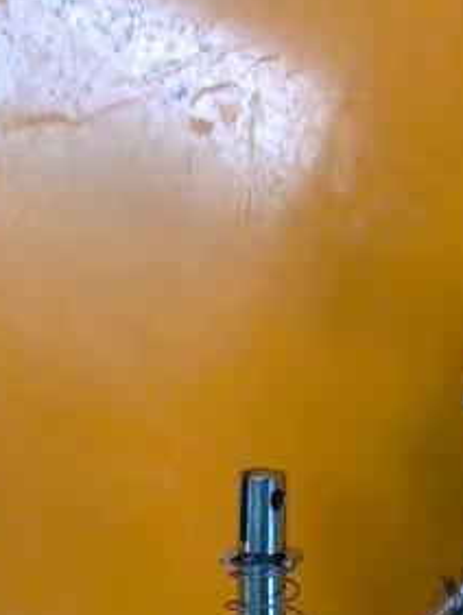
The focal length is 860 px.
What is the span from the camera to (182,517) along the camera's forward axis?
0.435 feet

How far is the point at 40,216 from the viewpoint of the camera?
0.135 meters

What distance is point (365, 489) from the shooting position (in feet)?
0.426

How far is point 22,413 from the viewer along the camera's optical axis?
0.135 m

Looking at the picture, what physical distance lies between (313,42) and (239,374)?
2.02 inches

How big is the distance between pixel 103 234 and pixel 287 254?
28 millimetres

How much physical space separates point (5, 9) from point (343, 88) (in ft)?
0.175

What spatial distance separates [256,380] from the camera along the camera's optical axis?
132 mm

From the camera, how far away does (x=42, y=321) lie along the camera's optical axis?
13.5 cm

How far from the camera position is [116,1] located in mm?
133

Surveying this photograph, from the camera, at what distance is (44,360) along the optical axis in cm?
13.5

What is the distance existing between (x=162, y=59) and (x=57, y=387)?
0.173 ft

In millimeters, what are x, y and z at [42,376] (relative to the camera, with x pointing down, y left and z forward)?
(11, 29, 135)

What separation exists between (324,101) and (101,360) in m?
0.052

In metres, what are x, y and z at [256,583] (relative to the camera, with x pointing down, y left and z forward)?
(0.031, -0.003, 0.095)

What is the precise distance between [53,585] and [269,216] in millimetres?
67

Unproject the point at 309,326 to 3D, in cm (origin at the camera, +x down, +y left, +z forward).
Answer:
(0.3, -1.2, 13.1)

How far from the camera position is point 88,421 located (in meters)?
0.134
